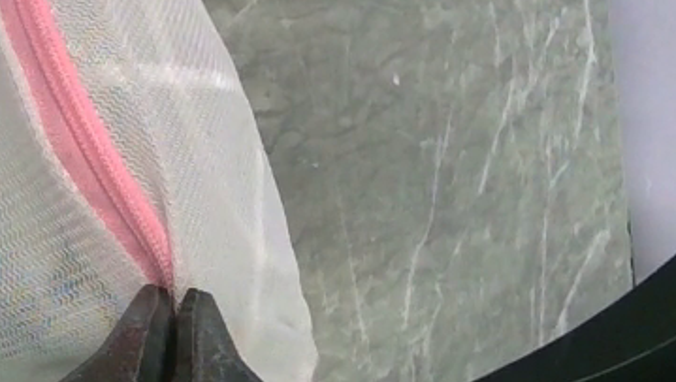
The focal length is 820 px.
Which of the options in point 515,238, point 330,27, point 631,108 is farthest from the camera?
point 631,108

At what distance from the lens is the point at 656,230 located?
2.317 ft

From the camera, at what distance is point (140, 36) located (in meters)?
0.158

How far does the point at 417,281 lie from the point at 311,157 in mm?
106

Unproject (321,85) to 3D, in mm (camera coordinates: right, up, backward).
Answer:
(-10, 52, -409)

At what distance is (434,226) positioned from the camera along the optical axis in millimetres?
474

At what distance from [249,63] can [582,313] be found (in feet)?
1.122

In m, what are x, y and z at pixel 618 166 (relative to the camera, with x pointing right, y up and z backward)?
(0.206, 0.018, -0.644)

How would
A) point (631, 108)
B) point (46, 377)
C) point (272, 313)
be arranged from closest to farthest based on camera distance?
point (46, 377) < point (272, 313) < point (631, 108)

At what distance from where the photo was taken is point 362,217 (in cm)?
43.0

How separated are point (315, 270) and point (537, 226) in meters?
0.210

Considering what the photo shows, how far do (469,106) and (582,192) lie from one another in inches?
5.78

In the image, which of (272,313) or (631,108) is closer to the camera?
(272,313)

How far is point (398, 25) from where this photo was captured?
0.455 meters

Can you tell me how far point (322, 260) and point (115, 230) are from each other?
0.276 meters

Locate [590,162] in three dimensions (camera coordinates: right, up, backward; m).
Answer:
(0.176, 0.020, -0.612)

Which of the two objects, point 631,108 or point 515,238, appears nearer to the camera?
point 515,238

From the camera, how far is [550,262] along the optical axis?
0.568 meters

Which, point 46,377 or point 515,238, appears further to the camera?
point 515,238

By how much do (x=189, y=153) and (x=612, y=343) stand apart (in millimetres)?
117

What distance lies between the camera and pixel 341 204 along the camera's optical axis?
16.45 inches

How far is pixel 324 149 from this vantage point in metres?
0.411

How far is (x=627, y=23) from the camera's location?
2.168 feet
